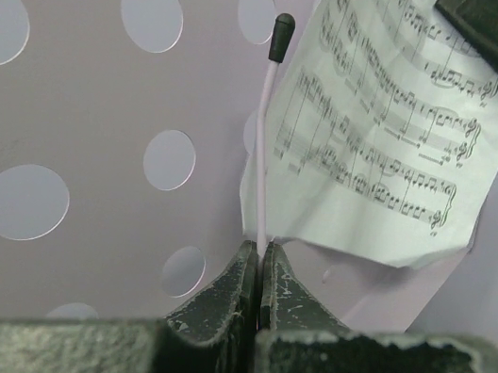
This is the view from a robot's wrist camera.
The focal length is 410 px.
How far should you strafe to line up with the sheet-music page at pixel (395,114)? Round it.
7 cm right
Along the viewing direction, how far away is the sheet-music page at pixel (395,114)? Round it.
~23 cm
